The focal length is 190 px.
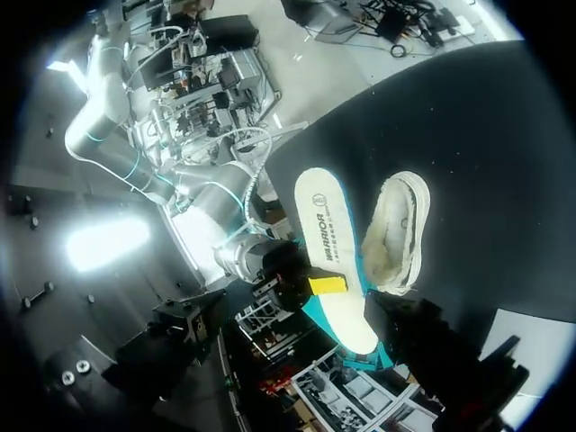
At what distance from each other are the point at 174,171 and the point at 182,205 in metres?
0.863

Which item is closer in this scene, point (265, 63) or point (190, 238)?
point (265, 63)

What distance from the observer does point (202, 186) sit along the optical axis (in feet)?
1.352

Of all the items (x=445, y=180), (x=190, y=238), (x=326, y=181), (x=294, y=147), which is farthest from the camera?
(x=190, y=238)

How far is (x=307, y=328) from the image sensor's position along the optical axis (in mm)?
3025

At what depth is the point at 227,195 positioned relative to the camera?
0.353 metres

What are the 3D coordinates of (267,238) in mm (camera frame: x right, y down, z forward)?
(-49, 31, 338)

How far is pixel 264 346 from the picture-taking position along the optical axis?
2.863 meters

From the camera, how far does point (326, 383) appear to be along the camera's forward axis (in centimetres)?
174.5

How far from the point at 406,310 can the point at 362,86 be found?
3.893ft

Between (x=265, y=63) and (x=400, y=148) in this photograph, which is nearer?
(x=400, y=148)

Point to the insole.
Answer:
(319, 217)

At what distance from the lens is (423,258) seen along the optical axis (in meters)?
0.303

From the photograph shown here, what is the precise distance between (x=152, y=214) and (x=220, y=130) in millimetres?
2241

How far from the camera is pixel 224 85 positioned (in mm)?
1387

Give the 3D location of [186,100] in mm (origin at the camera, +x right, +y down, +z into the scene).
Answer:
(-1029, -1154, 1306)

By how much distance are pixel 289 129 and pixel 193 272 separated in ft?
12.707

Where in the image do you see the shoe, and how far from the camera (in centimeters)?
[396,234], 31.9 centimeters

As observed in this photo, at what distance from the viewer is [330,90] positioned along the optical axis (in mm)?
1051
